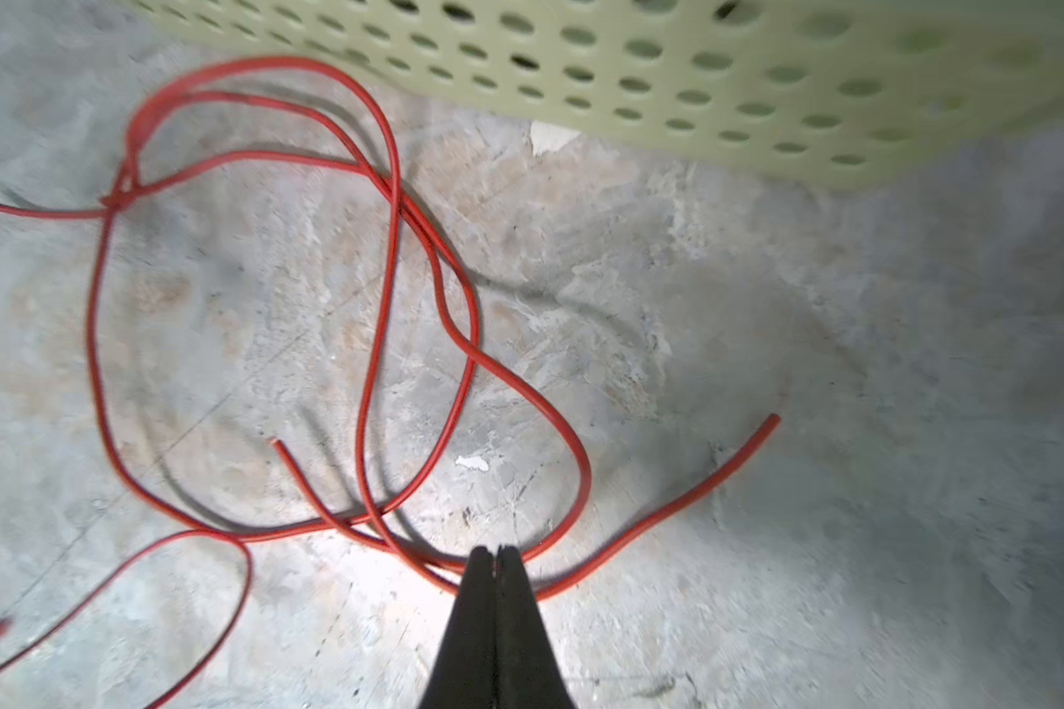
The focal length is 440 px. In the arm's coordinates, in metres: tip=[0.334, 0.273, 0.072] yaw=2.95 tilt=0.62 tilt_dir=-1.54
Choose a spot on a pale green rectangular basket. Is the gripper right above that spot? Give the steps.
Pale green rectangular basket: pixel (815, 55)
Where the gripper would land: (515, 503)
Gap right in the image ≈ 0.070 m
Gap up in the image ≈ 0.102 m
Image right, in the arm's axes = (cos(yaw), sin(yaw)) = (cos(2.95), sin(2.95)) = (-0.982, 0.190)
Image up, in the arm's axes = (-sin(yaw), cos(yaw)) = (-0.190, -0.982)
Move = gap right × image right + gap up × image up = 0.070 × (-0.982, 0.190) + 0.102 × (-0.190, -0.982) = (-0.088, -0.087) m
Target = tip + move = (0.334, 0.273) + (-0.088, -0.087) = (0.246, 0.186) m
Length of the move = √((-0.088)² + (-0.087)²) = 0.124 m
Lined up (within 0.02 m)? 0.124 ≥ 0.02, so no
